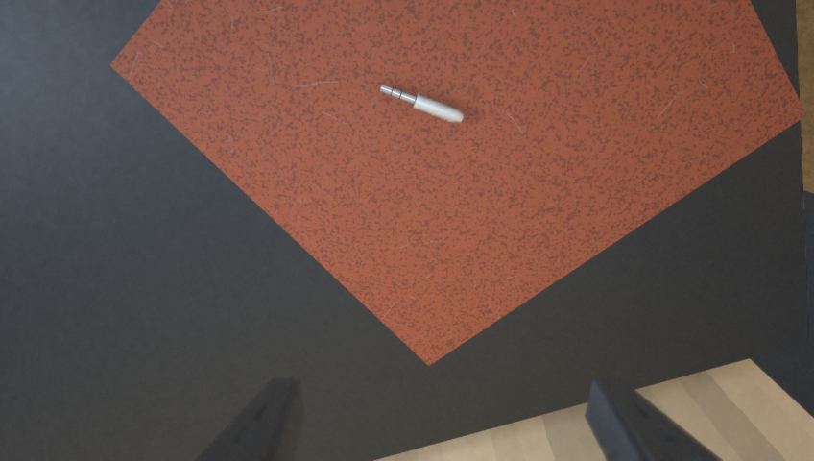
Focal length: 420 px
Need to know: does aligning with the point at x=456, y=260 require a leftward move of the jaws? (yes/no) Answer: no
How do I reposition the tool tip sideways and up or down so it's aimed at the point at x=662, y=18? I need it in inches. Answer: right 7.5 in, then up 3.6 in
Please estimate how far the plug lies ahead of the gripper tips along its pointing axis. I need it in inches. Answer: 11.1 in
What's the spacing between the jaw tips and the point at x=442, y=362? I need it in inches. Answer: 15.0 in
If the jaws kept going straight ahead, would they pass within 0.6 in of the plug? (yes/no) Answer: no
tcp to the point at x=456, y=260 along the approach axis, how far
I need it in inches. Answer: 11.5 in
